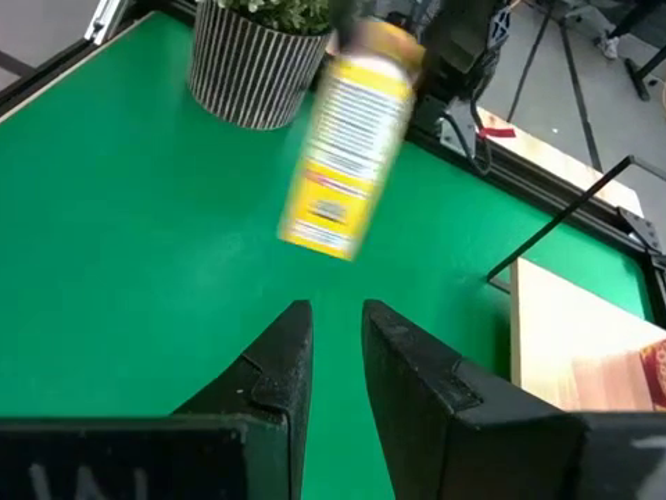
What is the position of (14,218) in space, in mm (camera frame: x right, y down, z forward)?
(-237, -23, 319)

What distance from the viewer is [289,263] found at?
400 mm

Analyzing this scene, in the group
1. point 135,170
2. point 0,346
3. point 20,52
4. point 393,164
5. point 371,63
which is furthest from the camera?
point 20,52

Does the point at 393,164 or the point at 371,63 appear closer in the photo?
the point at 371,63

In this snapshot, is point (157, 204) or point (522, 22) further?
point (522, 22)

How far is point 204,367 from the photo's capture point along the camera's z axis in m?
0.316

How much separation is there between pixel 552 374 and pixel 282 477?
0.387 m

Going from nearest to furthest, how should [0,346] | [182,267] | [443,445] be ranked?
[443,445] < [0,346] < [182,267]

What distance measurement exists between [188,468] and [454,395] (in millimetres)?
41

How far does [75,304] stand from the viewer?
0.303 metres

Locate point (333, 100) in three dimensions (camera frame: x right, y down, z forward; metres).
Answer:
(0.000, -0.073, 0.222)

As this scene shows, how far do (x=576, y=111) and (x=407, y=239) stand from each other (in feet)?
10.793

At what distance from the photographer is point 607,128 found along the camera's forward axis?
321.8cm

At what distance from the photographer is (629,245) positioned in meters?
0.625

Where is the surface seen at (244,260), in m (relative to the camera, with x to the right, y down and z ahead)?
(-0.076, 0.009, 0.383)

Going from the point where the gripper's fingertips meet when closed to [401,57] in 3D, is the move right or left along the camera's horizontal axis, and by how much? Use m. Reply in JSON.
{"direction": "right", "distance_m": 0.028}

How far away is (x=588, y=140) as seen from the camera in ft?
9.810

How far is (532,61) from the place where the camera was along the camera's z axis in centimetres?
341.7

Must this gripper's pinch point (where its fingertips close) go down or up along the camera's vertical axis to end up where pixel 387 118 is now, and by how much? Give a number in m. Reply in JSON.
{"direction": "up", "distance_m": 0.082}

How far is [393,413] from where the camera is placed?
0.082 meters

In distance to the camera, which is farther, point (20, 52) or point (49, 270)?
point (20, 52)

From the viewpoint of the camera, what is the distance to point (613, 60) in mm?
4247

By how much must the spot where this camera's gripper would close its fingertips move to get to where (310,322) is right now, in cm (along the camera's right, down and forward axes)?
(-0.8, -0.3, -1.8)

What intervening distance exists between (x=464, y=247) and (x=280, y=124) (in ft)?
0.806

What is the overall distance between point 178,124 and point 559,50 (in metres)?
4.274

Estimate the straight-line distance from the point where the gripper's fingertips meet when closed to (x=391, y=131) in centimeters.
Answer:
14.3

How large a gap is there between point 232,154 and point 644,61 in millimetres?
4710
